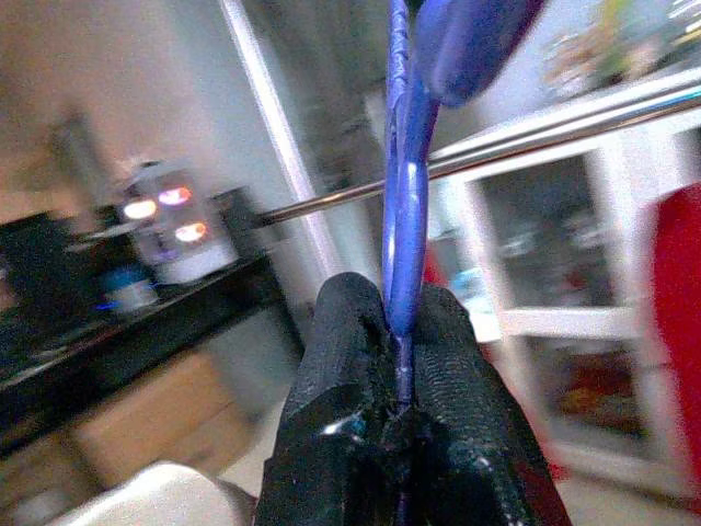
The surface at (620, 418) lies at a distance from the surface at (566, 216) of about 47.9 centimetres.
Of the surface at (620, 418) and the surface at (420, 145), the camera is farther from the surface at (620, 418).
In camera coordinates, the surface at (391, 341) has a depth of 7.4 centimetres.
The surface at (566, 216) is farther from the camera than the surface at (314, 385) by 80.3 centimetres.
